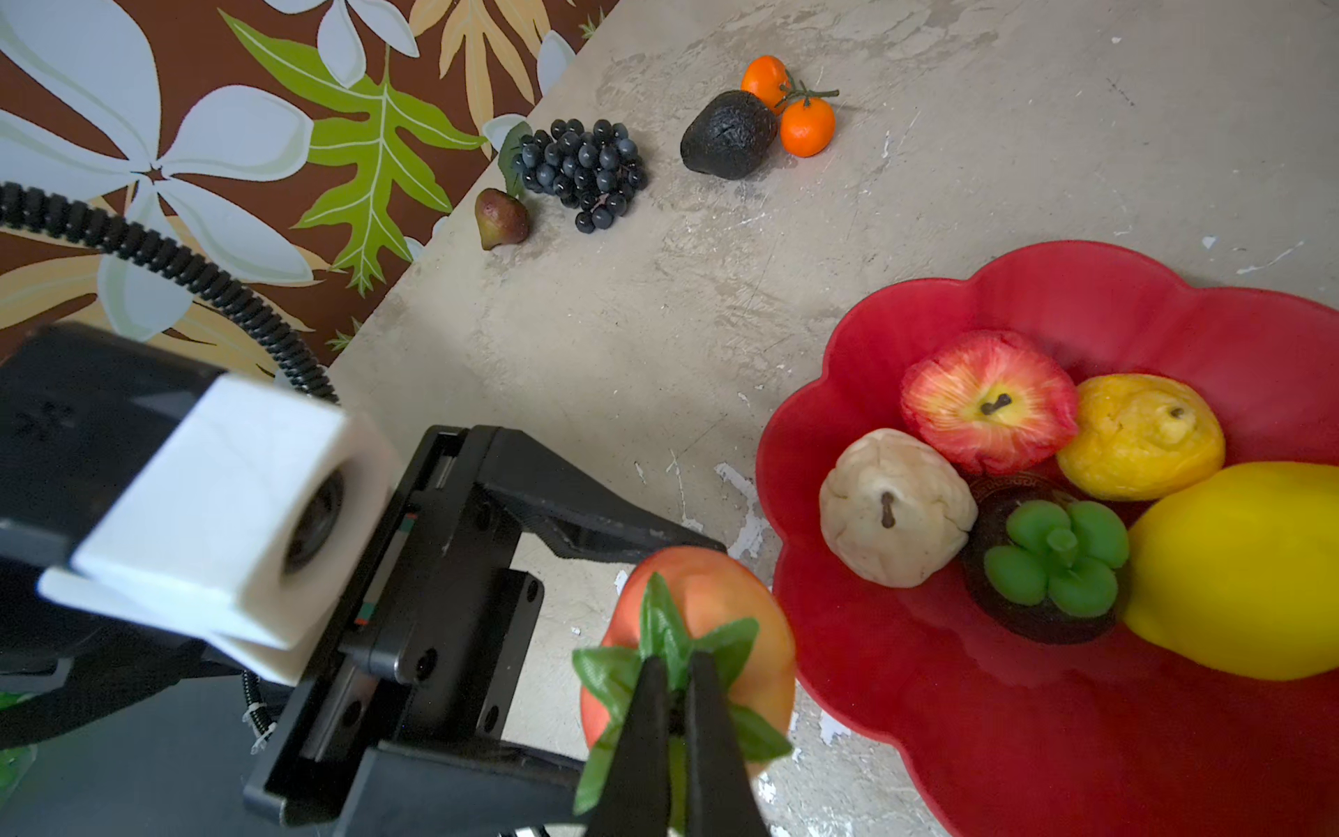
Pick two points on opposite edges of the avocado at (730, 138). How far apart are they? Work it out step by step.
True size ≈ 6.1 cm
Edge pixels: (699, 114), (761, 162)
Apparent size = √((761 − 699)² + (162 − 114)²) = 78 px
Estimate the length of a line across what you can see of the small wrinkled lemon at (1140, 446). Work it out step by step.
True size ≈ 5.1 cm
Edge pixels: (1140, 374), (1140, 499)
Apparent size = 499 − 374 = 125 px
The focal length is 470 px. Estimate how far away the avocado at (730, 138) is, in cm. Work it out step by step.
Distance from the camera = focal length × true size ÷ apparent size = 470 × 6.1 ÷ 78 = 36.8 cm
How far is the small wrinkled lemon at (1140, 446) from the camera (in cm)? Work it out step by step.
Distance from the camera = focal length × true size ÷ apparent size = 470 × 5.1 ÷ 125 = 19.2 cm
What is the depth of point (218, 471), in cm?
6.5
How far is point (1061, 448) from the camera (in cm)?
20.3
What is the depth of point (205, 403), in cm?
6.8
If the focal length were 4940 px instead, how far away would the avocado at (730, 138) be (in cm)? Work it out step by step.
Distance from the camera = focal length × true size ÷ apparent size = 4940 × 6.1 ÷ 78 = 386.3 cm
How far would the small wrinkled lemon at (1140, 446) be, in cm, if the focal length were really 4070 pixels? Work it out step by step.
Distance from the camera = focal length × true size ÷ apparent size = 4070 × 5.1 ÷ 125 = 166.1 cm
